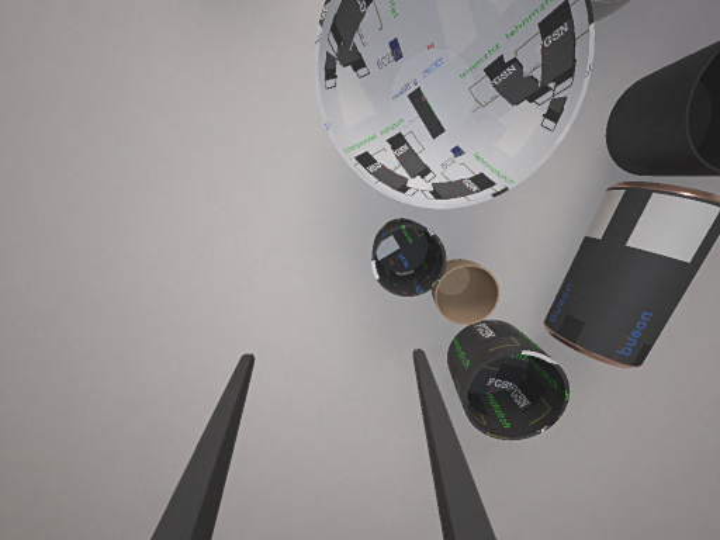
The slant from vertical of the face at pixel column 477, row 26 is 46 deg.
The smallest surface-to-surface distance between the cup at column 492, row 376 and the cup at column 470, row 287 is 0.023 m.
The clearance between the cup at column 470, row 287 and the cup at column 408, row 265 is 0.005 m.
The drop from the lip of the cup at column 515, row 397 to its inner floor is 0.052 m.
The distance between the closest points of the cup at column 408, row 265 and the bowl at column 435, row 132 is 0.011 m.
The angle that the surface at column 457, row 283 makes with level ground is 1 deg.
